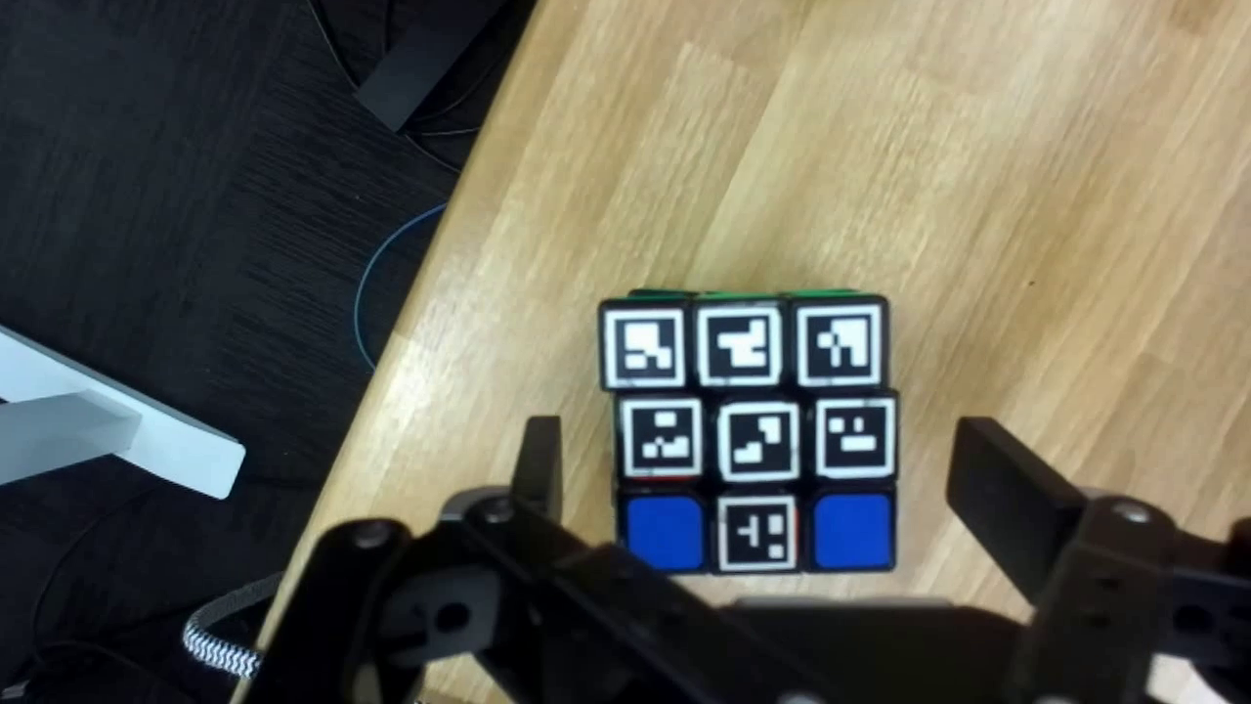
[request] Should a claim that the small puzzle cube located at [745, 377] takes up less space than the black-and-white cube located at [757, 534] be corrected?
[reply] yes
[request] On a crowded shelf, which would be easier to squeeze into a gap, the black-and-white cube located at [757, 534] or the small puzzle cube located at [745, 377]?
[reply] the black-and-white cube
